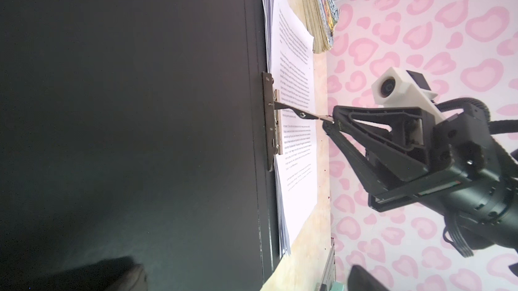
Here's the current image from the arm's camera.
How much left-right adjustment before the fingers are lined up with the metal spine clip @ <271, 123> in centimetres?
3.1 centimeters to the right
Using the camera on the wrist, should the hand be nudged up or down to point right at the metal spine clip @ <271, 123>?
up
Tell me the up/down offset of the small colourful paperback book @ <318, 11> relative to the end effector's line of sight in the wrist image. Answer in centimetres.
14.3 centimeters up
